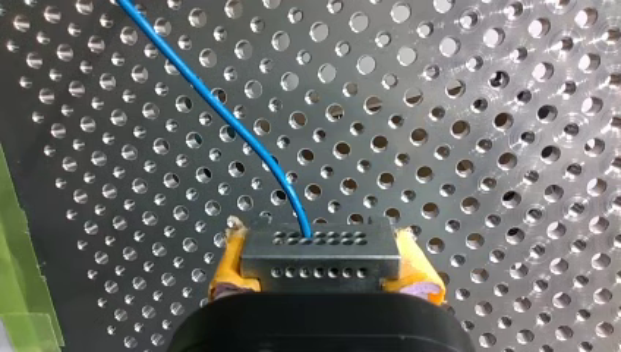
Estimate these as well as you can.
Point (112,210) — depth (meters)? ~0.264 meters
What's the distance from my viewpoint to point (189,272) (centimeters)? ~26.7 centimeters
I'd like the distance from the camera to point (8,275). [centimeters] ~29.0 centimeters
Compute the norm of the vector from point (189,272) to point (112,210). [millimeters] ~59 millimeters
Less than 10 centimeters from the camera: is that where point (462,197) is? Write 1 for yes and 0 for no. 0
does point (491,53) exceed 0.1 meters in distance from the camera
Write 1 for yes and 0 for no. 1
